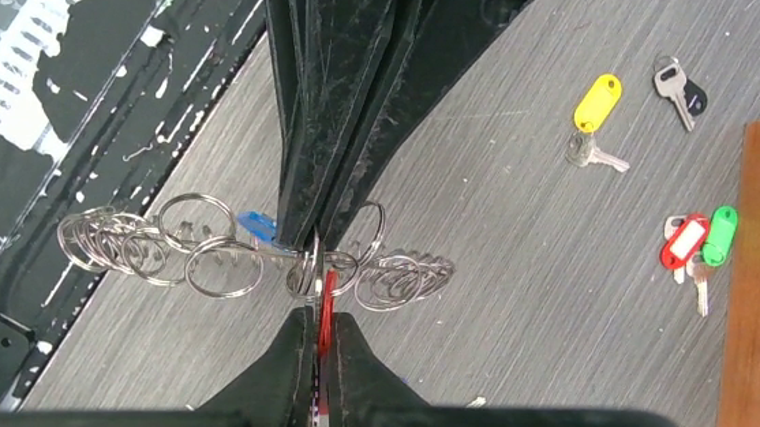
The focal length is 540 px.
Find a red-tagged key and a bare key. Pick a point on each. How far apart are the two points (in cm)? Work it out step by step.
Red-tagged key: at (689, 238), depth ≈ 41.2 cm
Bare key: at (669, 78), depth ≈ 40.2 cm
Offset across the image ≈ 12.3 cm
Depth offset = 41.2 - 40.2 = 1.0 cm
Distance = √(offset across the image² + depth offset²) = √(12.3² + 1.0²) = 12.3 cm
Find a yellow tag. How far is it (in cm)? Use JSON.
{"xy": [590, 115], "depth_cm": 39.4}
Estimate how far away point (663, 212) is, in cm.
41.3
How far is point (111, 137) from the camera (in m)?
0.348
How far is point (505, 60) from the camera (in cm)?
38.5
